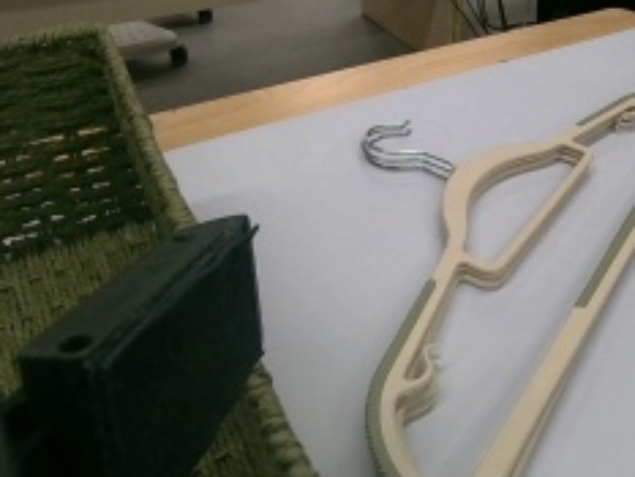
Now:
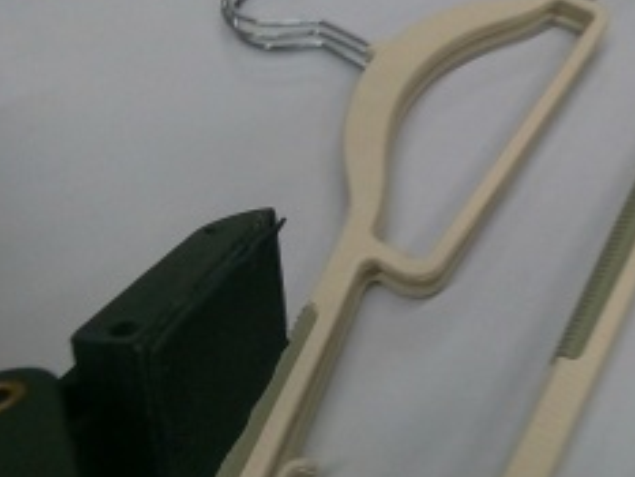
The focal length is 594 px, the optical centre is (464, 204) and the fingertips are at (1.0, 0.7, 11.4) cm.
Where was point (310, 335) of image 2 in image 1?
[433, 291]
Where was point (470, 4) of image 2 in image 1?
[510, 145]
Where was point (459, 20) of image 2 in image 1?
[506, 152]
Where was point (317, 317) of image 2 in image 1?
[436, 284]
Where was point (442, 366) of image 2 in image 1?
[507, 318]
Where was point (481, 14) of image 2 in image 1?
[519, 150]
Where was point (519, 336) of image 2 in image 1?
[550, 303]
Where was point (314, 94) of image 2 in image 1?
[418, 191]
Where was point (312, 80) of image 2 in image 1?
[416, 184]
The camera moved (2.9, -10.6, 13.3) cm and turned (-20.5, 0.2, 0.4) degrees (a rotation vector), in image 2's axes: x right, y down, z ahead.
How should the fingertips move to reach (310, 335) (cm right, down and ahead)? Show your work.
In image 1: (433, 291)
Lens distortion: small
Without the rotation = (433, 291) rotated by (20.5, -0.2, -0.4) degrees = (430, 76)
Disparity in y = 76 - 335 = -259 px
Pixels from centre = 76 - 204 = -128 px
Depth = (focal length * move down - pixels from centre * move ahead) / disparity = (594 * (-10.6) - (-128) * 13.3) / (-259) = (-6296.4 - (-1702.4)) / (-259) = -4594 / (-259) = 17.7 cm
Right of the camera = (x - centre x) * depth / focal length = (310 - 464) * 17.7 / 594 = -4.6 cm
Down from the camera = (y - centre y) * depth / focal length = (335 - 204) * 17.7 / 594 = 3.9 cm
From the fingertips = (right, down, depth) - fingertips = (-4.6, 3.9, 17.7) - (1.0, 0.7, 11.4) = (-5.6, 3.2, 6.3) cm
Between the fingers? no
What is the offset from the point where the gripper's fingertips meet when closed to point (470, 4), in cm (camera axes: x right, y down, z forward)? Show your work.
In image 1: (510, 145)
Lens distortion: small
Without the rotation = (510, 145) rotated by (20.5, -0.2, -0.4) degrees = (512, -88)
Disparity in y = -88 - 4 = -92 px
Pixels from centre = -88 - 204 = -292 px
Depth = (focal length * move down - pixels from centre * move ahead) / disparity = (594 * (-10.6) - (-292) * 13.3) / (-92) = (-6296.4 - (-3883.6)) / (-92) = -2412.8 / (-92) = 26.2 cm
Right of the camera = (x - centre x) * depth / focal length = (470 - 464) * 26.2 / 594 = 0.3 cm
Down from the camera = (y - centre y) * depth / focal length = (4 - 204) * 26.2 / 594 = -8.8 cm
From the fingertips = (right, down, depth) - fingertips = (0.3, -8.8, 26.2) - (1.0, 0.7, 11.4) = (-0.7, -9.5, 14.8) cm
Between the fingers? no
